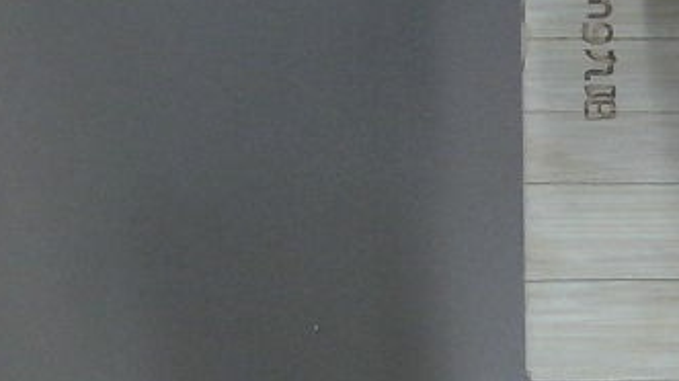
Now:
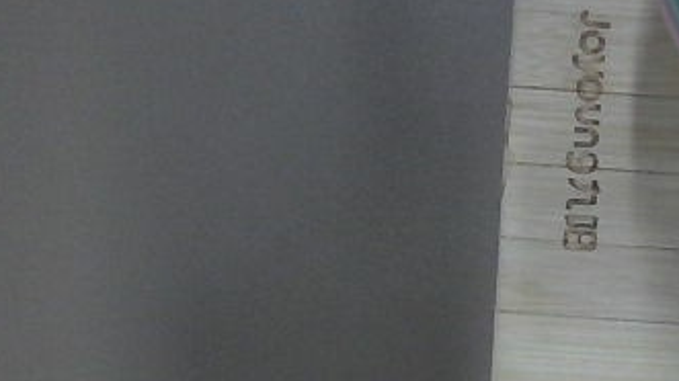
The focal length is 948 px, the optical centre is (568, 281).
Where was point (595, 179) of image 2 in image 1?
[611, 48]
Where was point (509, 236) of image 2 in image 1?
[532, 110]
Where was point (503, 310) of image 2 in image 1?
[531, 182]
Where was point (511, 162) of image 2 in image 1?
[529, 38]
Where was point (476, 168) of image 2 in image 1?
[494, 48]
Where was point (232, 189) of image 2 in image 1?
[259, 85]
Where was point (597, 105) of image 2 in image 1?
out of view
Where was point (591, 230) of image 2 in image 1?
[610, 99]
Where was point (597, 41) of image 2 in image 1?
out of view
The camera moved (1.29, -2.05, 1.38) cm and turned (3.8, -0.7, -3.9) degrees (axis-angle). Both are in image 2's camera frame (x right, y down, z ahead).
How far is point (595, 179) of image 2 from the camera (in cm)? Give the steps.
In image 1: (611, 48)
Lens distortion: small
With the camera's turn undone = (611, 48) rotated by (-3.8, 0.7, 3.9) degrees = (635, 117)
Disparity in y = 117 - 179 = -62 px
Pixels from centre = 117 - 281 = -164 px
Depth = (focal length · move down - pixels from centre · move ahead) / disparity = (948 · (-2.05) - (-164) · 1.38) / (-62) = (-1943.4 - (-226.32)) / (-62) = -1717.08 / (-62) = 27.7 cm
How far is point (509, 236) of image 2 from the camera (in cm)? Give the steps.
In image 1: (532, 110)
Lens distortion: small
With the camera's turn undone = (532, 110) rotated by (-3.8, 0.7, 3.9) degrees = (553, 173)
Disparity in y = 173 - 236 = -63 px
Pixels from centre = 173 - 281 = -108 px
Depth = (focal length · move down - pixels from centre · move ahead) / disparity = (948 · (-2.05) - (-108) · 1.38) / (-63) = (-1943.4 - (-149.04)) / (-63) = -1794.36 / (-63) = 28.5 cm
